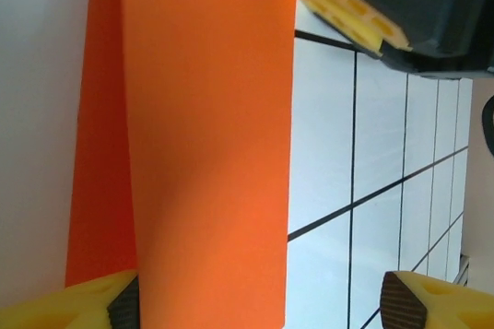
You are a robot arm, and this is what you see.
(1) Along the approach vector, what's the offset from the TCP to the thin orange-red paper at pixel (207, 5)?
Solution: Close to 2.5 inches.
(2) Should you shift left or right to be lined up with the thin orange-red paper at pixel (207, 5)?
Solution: Left, no doubt.
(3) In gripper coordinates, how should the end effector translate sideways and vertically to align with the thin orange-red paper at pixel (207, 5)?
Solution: Go 0.8 inches left and 2.5 inches up.
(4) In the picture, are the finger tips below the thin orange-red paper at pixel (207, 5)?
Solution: Yes.
